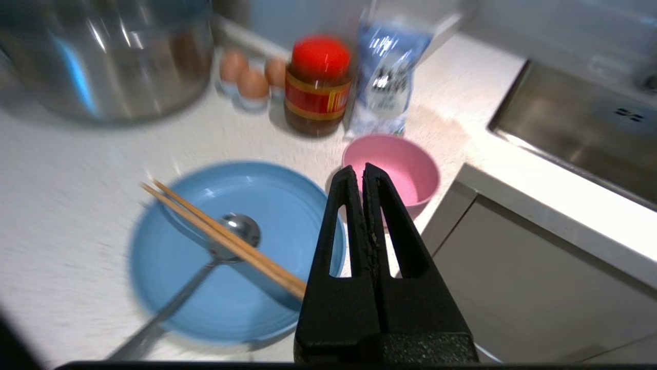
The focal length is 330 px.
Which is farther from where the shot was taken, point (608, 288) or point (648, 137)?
point (648, 137)

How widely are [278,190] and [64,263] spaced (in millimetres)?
212

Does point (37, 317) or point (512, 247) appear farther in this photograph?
point (512, 247)

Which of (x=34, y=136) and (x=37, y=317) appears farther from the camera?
(x=34, y=136)

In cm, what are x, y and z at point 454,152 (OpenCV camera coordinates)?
(18.7, -5.6, 48.2)

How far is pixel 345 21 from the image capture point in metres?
0.425

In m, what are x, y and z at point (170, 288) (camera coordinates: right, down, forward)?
(-0.138, 0.087, 0.289)

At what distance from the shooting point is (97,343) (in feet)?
0.853

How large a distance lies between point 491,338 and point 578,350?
0.527ft

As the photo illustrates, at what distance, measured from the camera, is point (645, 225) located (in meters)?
0.432

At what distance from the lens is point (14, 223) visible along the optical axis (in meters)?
0.318

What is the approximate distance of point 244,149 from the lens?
432 millimetres

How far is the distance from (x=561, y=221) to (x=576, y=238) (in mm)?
35

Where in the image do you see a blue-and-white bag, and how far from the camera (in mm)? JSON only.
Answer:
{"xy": [385, 77], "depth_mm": 429}

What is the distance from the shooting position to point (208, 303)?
0.942 ft

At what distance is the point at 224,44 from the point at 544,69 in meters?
0.727

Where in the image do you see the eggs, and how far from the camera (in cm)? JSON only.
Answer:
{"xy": [251, 82], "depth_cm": 46.3}

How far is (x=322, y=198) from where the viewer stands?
1.187 feet

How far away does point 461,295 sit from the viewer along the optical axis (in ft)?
2.263
